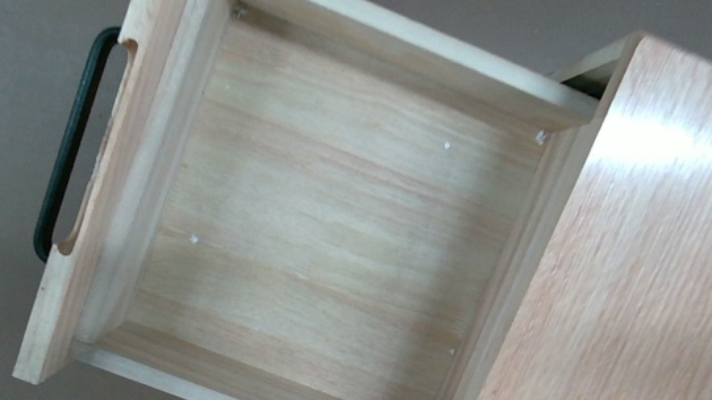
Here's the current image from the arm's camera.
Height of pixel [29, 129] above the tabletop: 0.0 inches.
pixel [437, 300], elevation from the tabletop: 8.1 inches.
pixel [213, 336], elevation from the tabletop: 8.1 inches.
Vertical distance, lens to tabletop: 23.8 inches.
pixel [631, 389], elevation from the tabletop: 12.6 inches.
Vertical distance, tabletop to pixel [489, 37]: 0.0 inches.
